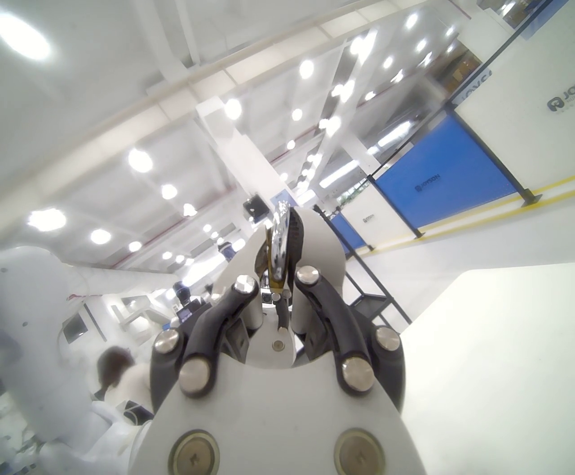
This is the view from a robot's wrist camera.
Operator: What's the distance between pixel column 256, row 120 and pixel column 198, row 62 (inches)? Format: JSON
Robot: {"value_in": 54.0}
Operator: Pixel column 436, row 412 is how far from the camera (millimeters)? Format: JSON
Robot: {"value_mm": 308}
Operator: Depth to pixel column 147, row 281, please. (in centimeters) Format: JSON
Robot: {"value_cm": 589.7}
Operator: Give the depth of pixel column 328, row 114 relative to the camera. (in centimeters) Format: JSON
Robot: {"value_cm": 507.1}
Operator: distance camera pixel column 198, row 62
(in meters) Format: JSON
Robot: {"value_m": 2.733}
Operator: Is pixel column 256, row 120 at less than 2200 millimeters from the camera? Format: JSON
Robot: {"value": false}
